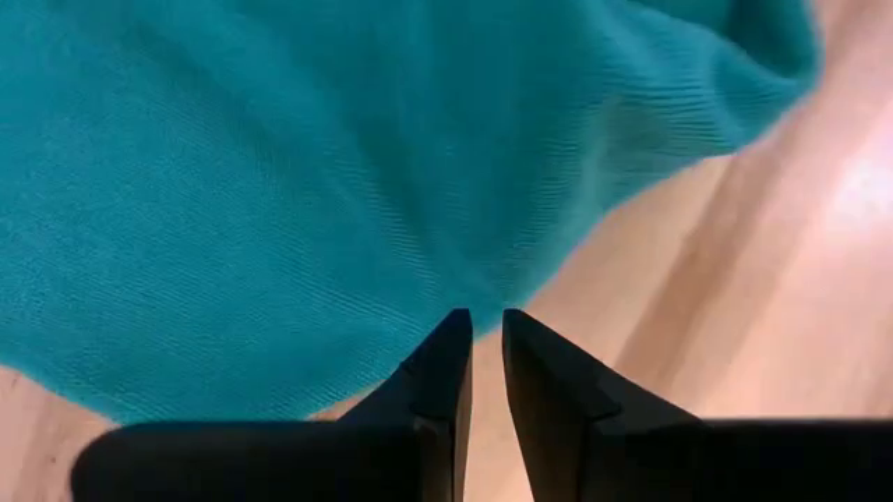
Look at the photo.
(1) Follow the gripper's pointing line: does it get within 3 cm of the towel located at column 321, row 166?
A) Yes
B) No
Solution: B)
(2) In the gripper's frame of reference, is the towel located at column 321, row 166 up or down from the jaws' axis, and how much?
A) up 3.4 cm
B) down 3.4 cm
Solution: A)
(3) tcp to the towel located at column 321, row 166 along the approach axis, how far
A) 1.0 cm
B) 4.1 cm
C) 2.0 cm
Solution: B)
